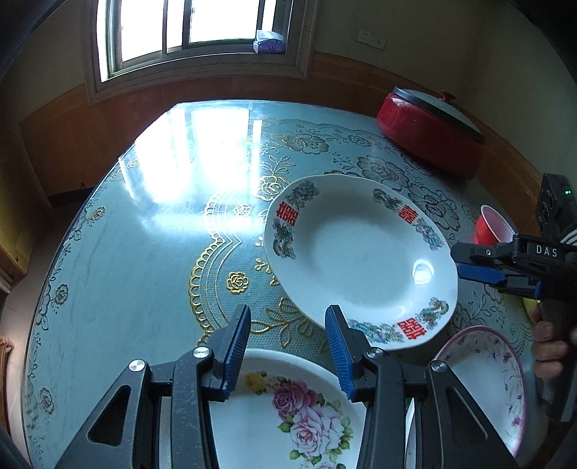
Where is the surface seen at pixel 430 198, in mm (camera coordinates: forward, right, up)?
(336, 260, 96)

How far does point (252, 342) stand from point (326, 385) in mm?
68

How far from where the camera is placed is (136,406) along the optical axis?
45mm

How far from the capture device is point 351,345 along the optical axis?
0.083m

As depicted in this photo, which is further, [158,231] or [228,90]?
[228,90]

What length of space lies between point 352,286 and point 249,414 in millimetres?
140

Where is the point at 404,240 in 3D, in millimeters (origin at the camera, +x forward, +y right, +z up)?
(230, 135, 12)

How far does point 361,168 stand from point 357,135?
0.578 ft

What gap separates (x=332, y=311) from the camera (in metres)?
0.110

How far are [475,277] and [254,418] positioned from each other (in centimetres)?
24.7

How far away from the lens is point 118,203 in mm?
239

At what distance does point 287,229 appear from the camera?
0.643 ft

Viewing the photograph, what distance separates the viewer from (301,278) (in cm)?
17.0

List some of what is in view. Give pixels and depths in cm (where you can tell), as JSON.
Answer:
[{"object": "tabletop", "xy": [144, 234], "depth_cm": 21.3}, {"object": "purple-rimmed bowl", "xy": [487, 372]}, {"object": "rose plate", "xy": [289, 408], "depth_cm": 12.5}, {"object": "red-character plate", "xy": [361, 259], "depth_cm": 21.6}]

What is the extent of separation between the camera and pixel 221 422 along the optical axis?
4.50 inches

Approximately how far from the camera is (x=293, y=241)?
193 mm

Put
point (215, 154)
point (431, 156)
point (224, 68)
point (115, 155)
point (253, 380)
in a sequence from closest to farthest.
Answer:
point (253, 380) < point (215, 154) < point (431, 156) < point (224, 68) < point (115, 155)

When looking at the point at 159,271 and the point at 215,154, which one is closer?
the point at 159,271
